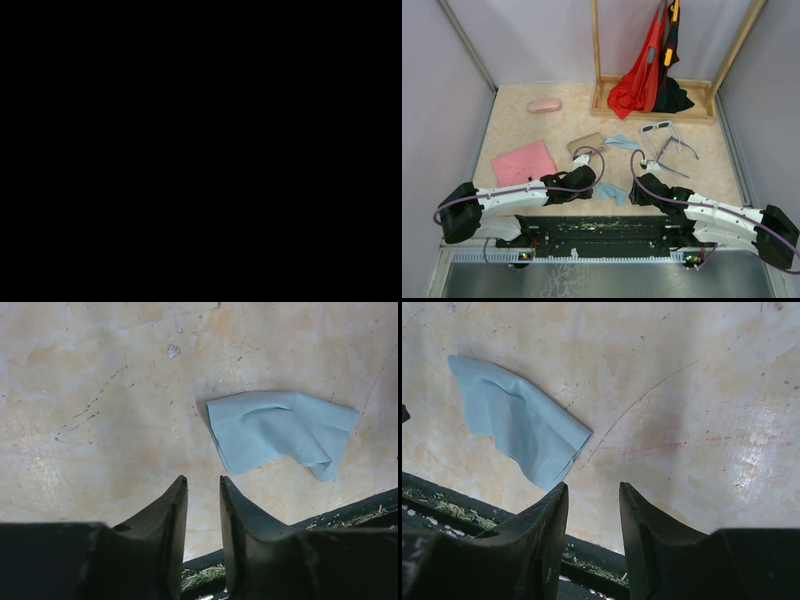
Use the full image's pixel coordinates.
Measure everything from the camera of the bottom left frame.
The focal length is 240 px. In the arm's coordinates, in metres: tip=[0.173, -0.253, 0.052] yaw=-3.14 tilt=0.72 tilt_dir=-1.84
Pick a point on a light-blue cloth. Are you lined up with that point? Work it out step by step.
Light-blue cloth: pixel (281, 429)
Where the gripper would land, going straight down: (192, 467)
Gap right in the image ≈ 0.068 m
Gap up in the image ≈ 0.029 m
Image right, in the arm's axes = (cos(yaw), sin(yaw)) = (cos(-3.14), sin(-3.14)) = (-1.000, -0.002)
Image up, in the arm's axes = (-sin(yaw), cos(yaw)) = (0.002, -1.000)
Move = gap right · image right + gap up · image up = 0.068 · (-1.000, -0.002) + 0.029 · (0.002, -1.000) = (-0.068, -0.029) m
Goal = tip + move = (0.173, -0.253) + (-0.068, -0.029) = (0.105, -0.282) m
Distance to move = √((-0.068)² + (-0.029)²) = 0.074 m
Lined up (within 0.02 m)? 0.074 ≥ 0.02, so no
